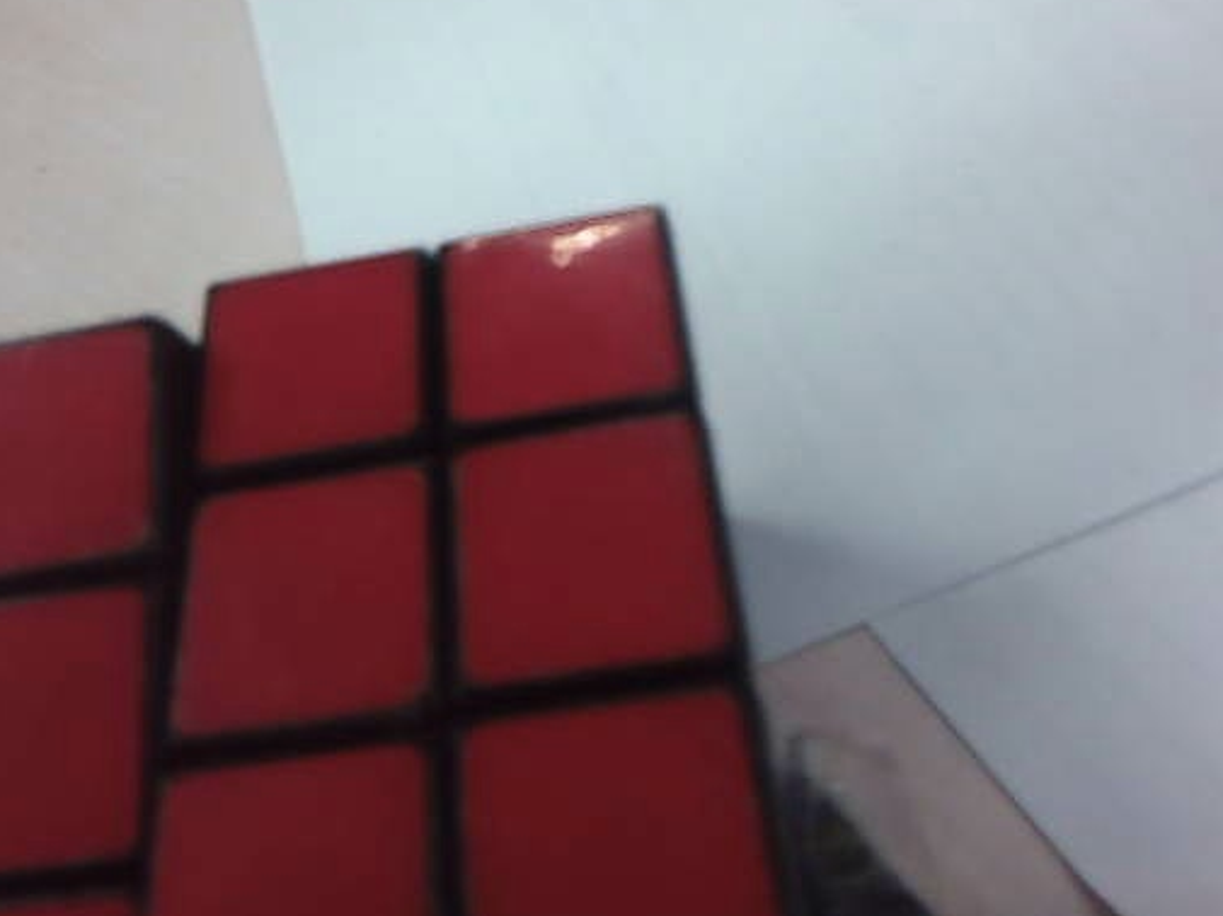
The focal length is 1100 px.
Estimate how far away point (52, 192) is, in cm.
21.3
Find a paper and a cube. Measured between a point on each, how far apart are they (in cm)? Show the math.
Paper: pixel (948, 66), depth ≈ 15.8 cm
Cube: pixel (613, 817), depth ≈ 6.5 cm
Offset in the image plane ≈ 8.8 cm
Depth offset = 15.8 − 6.5 = 9.3 cm
Total distance = √(offset in the image plane² + depth offset²) = √(8.8² + 9.3²) = 12.8 cm
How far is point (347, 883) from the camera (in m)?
0.066
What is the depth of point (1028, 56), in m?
0.154
